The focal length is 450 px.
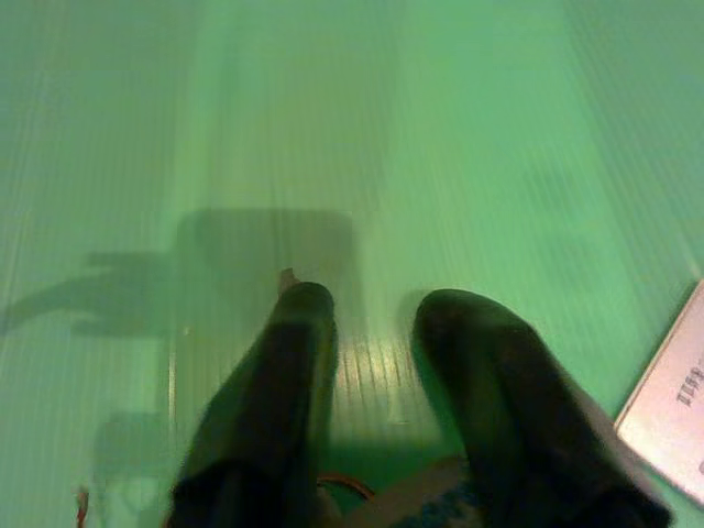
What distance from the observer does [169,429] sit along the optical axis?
10.5cm

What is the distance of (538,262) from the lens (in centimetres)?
11.7

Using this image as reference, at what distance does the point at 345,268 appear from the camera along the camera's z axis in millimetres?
118

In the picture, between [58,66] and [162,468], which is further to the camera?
[58,66]

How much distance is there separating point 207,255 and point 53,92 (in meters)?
0.082

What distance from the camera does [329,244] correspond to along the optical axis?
12.1 centimetres

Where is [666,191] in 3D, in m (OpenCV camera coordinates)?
(0.087, -0.020, 0.124)

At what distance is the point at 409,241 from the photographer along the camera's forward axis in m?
0.120

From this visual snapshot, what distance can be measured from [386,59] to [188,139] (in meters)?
0.067

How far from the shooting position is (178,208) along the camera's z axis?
0.126 meters

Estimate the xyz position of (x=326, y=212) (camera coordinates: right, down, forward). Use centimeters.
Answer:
(-0.8, -1.4, 12.4)

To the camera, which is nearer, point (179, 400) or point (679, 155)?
point (179, 400)

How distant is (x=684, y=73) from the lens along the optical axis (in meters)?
0.140

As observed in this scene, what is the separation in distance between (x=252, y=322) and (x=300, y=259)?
21 mm

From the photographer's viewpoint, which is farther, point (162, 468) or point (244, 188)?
point (244, 188)

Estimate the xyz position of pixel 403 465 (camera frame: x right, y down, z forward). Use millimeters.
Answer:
(11, 45, 99)

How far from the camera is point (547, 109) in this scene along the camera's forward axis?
13.5cm

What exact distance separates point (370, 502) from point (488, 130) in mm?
104

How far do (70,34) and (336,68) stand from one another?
0.301 ft

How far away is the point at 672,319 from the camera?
11.1 cm

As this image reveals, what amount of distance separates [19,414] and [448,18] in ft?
0.551
